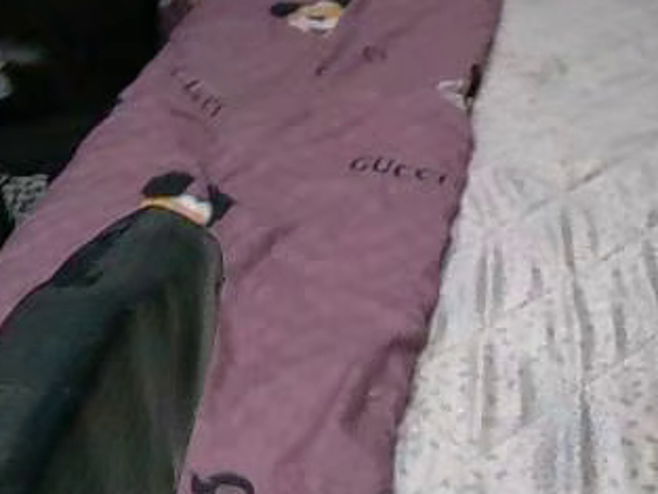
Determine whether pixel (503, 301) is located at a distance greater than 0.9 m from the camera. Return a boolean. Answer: False
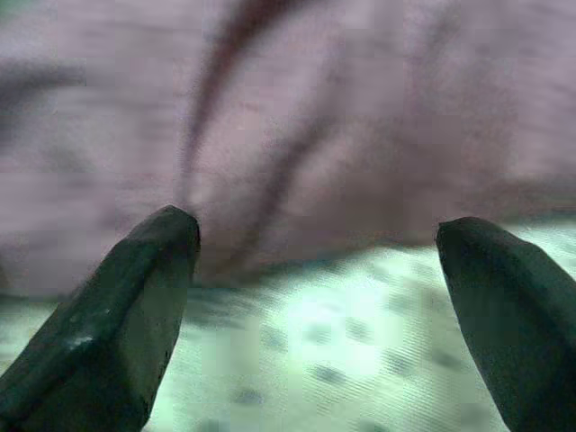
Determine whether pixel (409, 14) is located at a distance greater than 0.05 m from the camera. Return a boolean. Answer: True
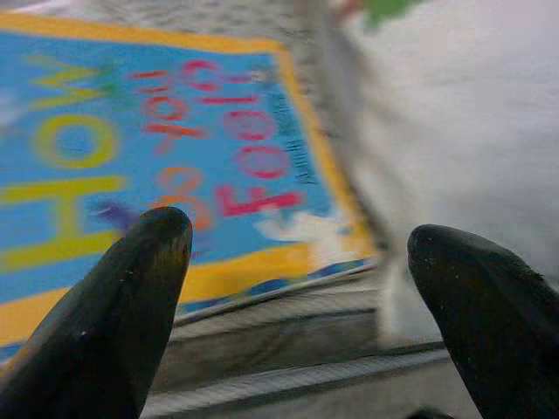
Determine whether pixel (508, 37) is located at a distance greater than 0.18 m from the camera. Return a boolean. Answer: False
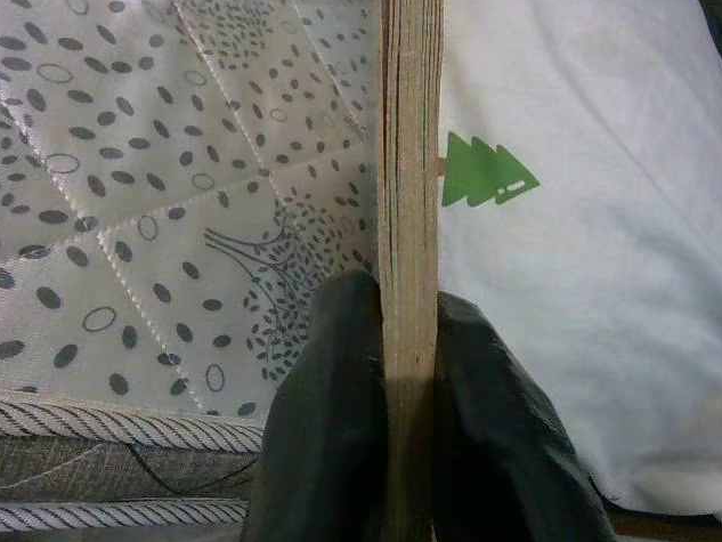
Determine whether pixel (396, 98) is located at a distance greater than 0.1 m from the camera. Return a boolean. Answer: False
